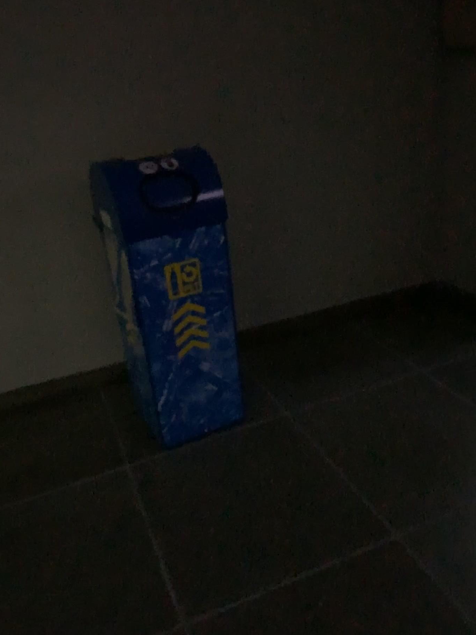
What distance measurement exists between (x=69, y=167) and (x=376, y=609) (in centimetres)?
194

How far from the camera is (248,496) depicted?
193 centimetres

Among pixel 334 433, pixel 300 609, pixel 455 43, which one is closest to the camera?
pixel 300 609

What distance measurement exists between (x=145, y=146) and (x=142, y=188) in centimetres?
66

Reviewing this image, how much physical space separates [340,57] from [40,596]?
96.9 inches

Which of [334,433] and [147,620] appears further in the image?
[334,433]

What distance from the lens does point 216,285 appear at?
80.1 inches

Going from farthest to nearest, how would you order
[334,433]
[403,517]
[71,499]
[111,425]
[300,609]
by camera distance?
[111,425] → [334,433] → [71,499] → [403,517] → [300,609]

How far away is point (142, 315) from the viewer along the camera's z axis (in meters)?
1.96

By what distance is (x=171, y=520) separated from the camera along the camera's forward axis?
6.10 ft

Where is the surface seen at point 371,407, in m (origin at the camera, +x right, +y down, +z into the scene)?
(0.55, 0.37, 2.34)

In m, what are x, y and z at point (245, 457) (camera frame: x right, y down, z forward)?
(0.03, 0.52, 2.11)

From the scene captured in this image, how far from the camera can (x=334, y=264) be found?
9.86ft

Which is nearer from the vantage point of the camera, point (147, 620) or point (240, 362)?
point (147, 620)

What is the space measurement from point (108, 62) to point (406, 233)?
1.77m

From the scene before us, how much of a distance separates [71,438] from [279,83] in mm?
1796

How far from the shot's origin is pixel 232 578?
1.63m

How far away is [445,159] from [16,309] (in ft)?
7.46

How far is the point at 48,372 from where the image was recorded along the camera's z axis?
2622 mm

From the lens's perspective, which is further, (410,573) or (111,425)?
(111,425)

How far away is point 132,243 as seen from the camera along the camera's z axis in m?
1.83

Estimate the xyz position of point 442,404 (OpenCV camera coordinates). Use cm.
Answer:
(83, 35, 231)

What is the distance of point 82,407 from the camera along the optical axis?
253 centimetres
